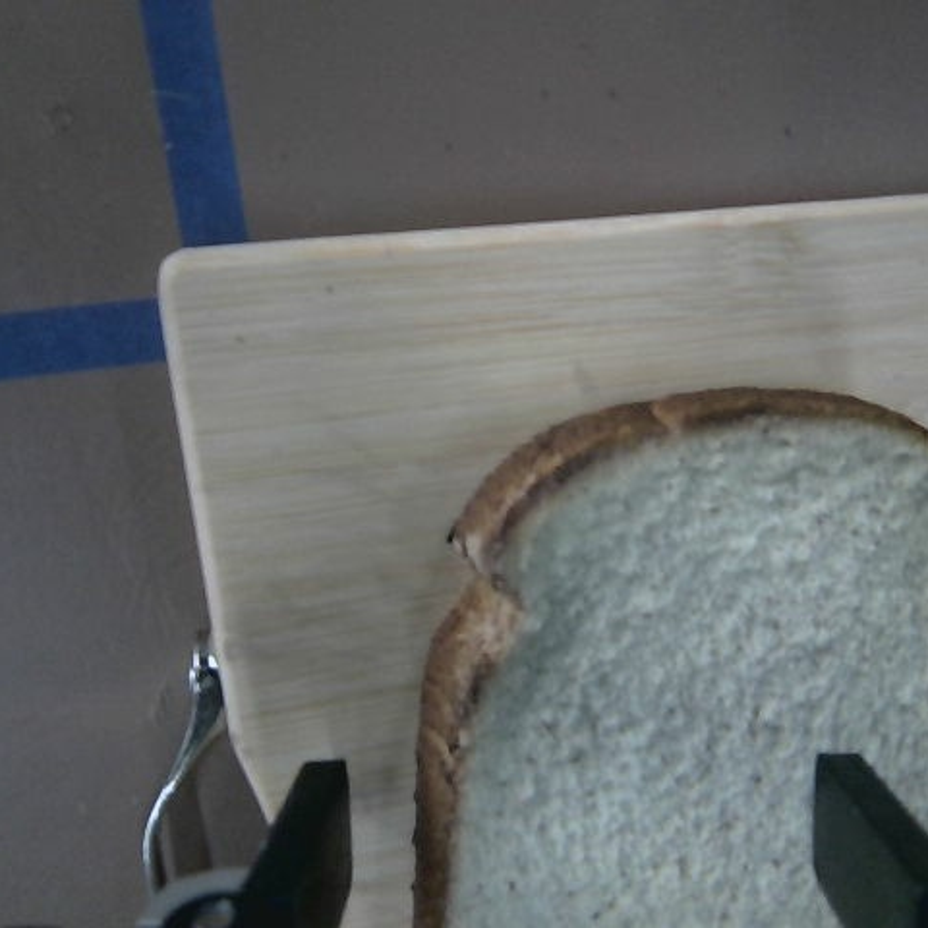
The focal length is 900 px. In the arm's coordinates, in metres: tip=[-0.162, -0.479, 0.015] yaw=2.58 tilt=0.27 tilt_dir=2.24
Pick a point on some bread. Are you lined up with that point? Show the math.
Bread: at (710, 600)
Spot straight below the gripper: (576, 787)
Error right in the picture ≈ 0.021 m
Error up in the picture ≈ 0.037 m
Picture right, in the arm's axes = (cos(yaw), sin(yaw)) = (cos(2.58), sin(2.58)) = (-0.846, 0.533)
Picture up, in the arm's axes = (-sin(yaw), cos(yaw)) = (-0.533, -0.846)
Move = error right × picture right + error up × picture up = 0.021 × (-0.846, 0.533) + 0.037 × (-0.533, -0.846) = (-0.037, -0.020) m
Goal = tip + move = (-0.162, -0.479) + (-0.037, -0.020) = (-0.199, -0.499) m
Length of the move = √((-0.037)² + (-0.020)²) = 0.042 m
Lined up (within 0.02 m)? 0.042 ≥ 0.02, so no
